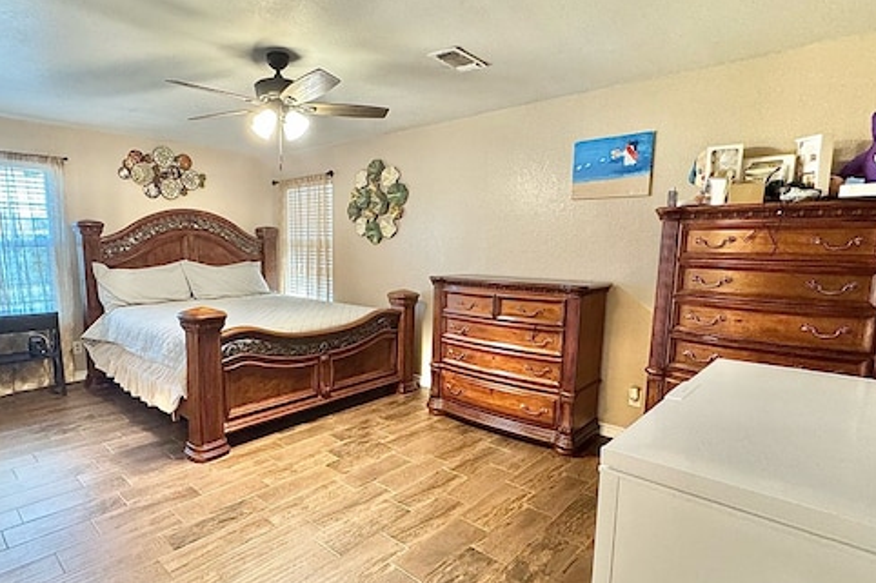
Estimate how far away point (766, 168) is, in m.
2.402
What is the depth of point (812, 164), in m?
2.203
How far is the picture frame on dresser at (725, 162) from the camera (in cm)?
251.8
